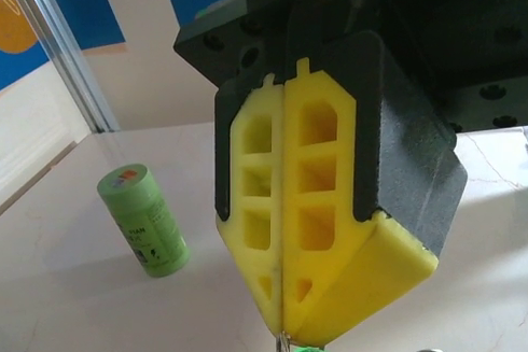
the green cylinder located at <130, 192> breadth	5 cm.
